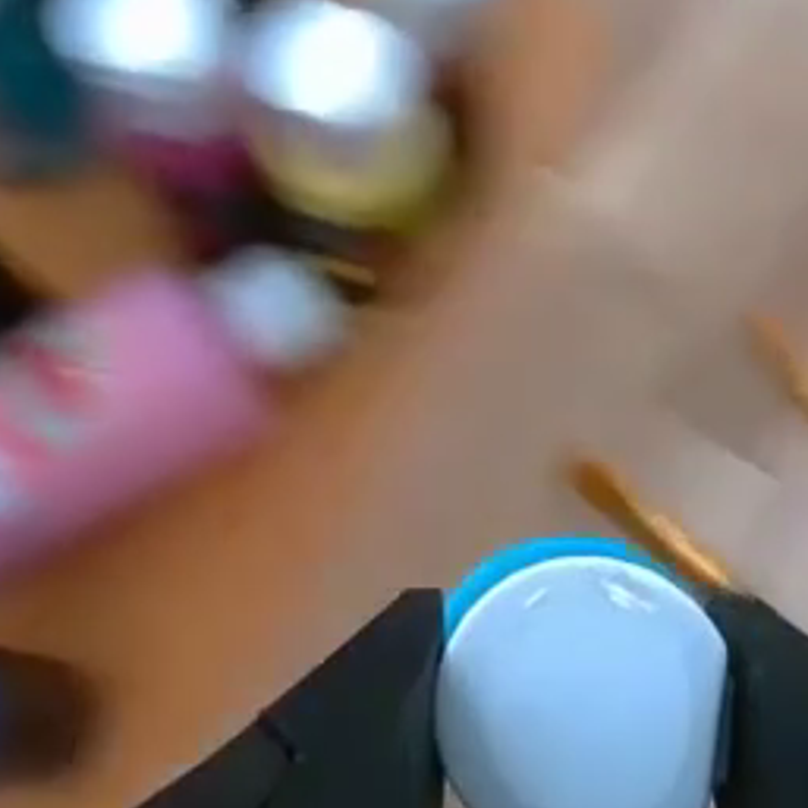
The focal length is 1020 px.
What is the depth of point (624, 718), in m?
0.09
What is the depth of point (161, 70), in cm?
19.7
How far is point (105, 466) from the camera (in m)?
0.24
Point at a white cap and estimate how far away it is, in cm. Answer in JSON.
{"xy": [275, 303], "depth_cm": 25.3}
